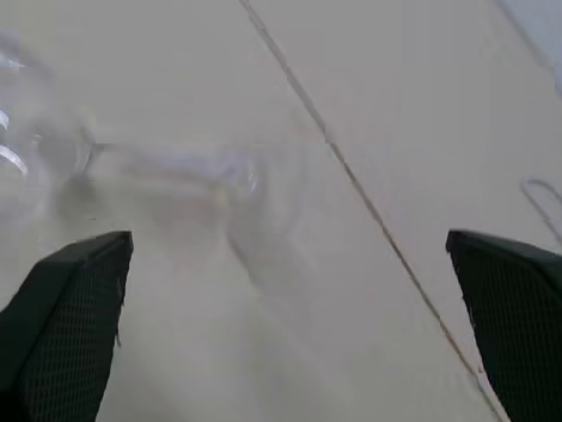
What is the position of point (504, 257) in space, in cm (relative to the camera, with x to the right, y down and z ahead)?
(3.8, 0.8, 8.4)

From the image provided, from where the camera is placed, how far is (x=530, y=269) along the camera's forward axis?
77 mm

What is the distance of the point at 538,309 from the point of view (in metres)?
0.076

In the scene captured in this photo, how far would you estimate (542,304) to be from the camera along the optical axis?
0.075m

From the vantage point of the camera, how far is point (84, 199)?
0.609ft

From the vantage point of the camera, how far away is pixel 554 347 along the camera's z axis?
0.238ft

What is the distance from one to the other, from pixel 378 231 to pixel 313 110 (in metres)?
0.083

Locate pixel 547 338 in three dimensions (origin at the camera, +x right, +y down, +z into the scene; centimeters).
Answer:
(4.0, 1.9, 7.4)

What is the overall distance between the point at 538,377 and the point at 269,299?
0.497 feet

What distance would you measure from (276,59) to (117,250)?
23.4 centimetres

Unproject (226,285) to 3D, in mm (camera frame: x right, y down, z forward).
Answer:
(-24, 33, 211)

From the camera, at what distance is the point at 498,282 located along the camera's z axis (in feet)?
0.284

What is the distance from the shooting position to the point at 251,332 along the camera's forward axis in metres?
0.207

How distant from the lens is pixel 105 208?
0.622 ft

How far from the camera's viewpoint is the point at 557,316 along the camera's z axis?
0.071 metres

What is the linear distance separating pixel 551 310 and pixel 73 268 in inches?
2.84

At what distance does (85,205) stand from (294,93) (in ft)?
0.508
